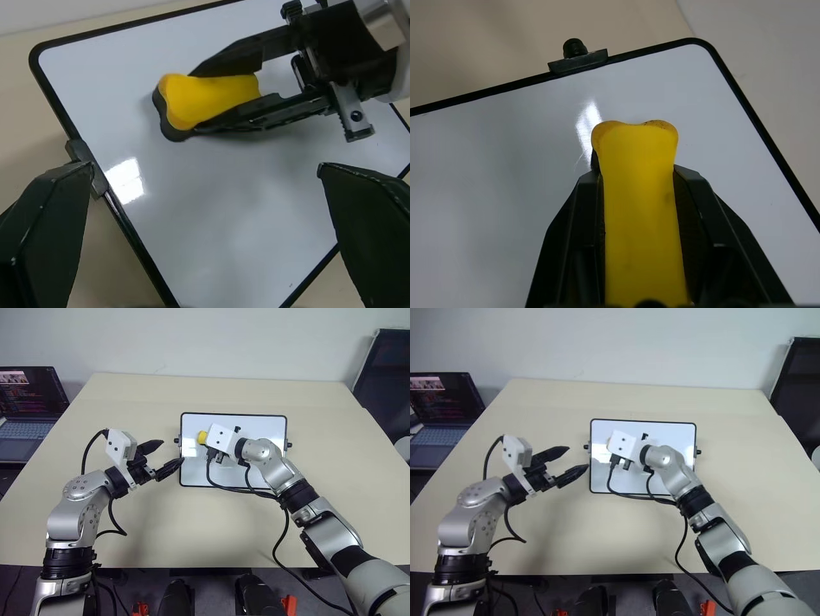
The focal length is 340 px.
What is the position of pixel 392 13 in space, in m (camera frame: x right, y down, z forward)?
(0.064, -0.049, 0.120)

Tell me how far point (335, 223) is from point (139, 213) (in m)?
0.105

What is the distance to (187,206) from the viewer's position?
0.628 feet

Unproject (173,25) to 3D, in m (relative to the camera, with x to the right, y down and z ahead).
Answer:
(-0.022, -0.089, 0.233)

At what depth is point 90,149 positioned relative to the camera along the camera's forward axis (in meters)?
0.175

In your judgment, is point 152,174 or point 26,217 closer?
point 26,217

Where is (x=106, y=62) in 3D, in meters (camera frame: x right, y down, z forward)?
(-0.059, -0.054, 0.198)

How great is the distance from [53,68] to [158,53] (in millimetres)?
67

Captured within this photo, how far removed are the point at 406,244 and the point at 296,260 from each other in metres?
0.152

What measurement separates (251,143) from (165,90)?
71 mm

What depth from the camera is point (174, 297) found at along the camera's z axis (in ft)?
0.564

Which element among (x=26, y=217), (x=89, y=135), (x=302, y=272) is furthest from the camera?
(x=302, y=272)

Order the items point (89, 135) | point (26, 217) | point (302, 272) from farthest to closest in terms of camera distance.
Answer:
1. point (302, 272)
2. point (89, 135)
3. point (26, 217)

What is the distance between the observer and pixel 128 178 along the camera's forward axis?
18.0 centimetres

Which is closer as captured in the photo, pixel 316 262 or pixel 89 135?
pixel 89 135

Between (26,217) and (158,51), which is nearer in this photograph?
(26,217)

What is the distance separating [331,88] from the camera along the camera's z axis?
18.3 cm

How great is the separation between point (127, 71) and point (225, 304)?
5.65 inches

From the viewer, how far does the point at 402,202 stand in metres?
0.074

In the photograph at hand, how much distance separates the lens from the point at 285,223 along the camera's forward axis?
0.721ft

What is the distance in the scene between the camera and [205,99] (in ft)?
0.644

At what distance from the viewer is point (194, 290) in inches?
7.00

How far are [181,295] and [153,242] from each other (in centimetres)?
3.0
